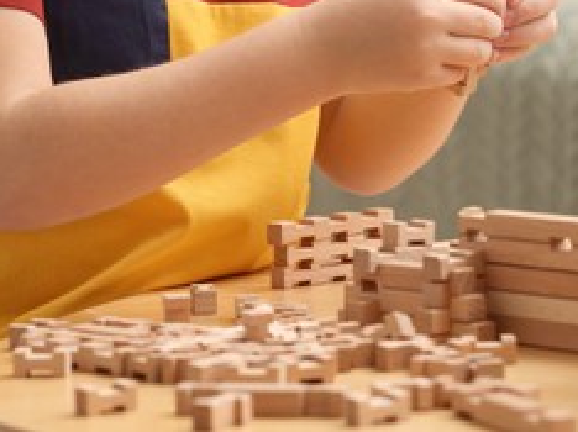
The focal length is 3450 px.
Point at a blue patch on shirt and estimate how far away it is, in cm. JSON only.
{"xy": [104, 16], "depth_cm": 217.7}
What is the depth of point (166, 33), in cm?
221.6
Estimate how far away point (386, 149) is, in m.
2.370
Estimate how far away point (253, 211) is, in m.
2.223
